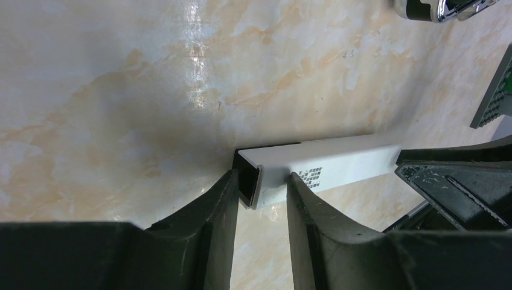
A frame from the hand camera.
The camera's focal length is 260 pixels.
Query: Which side would I find the remote control at (344, 162) on relative to my fingers, left or right?
Result: Right.
Query: How far does the arm still need to advance before the fingertips are even with the remote control at (344, 162)?
Result: Approx. 1.0 in.
